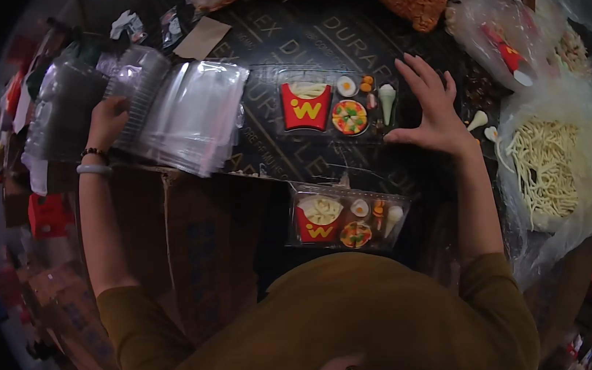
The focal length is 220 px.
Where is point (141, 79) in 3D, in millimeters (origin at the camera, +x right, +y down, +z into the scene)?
(-296, -198, 312)

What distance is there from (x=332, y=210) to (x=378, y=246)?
122 millimetres

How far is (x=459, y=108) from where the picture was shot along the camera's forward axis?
323mm

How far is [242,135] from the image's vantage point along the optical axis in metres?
0.37

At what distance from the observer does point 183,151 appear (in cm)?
36.7

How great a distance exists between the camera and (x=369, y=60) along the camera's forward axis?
13.44 inches

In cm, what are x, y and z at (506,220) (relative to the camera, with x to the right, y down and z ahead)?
(42.8, 7.0, 30.1)

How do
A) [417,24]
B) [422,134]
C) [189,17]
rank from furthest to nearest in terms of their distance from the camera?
1. [189,17]
2. [417,24]
3. [422,134]

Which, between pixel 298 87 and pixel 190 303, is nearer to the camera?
pixel 298 87

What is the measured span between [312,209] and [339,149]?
110 mm

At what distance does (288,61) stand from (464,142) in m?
0.31

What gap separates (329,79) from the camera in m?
0.35

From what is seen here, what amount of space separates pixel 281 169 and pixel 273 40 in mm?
246

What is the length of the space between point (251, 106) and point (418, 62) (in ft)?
0.91

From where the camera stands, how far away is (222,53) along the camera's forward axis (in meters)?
0.36

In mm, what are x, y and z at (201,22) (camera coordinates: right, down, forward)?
(-211, -347, 355)

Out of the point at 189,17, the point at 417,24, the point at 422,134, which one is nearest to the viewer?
the point at 422,134

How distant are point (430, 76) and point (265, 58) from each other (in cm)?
27.5

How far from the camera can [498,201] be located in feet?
1.03

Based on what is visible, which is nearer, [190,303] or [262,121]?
[262,121]

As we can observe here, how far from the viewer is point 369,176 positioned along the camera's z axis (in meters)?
0.35

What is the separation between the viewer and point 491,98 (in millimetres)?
294
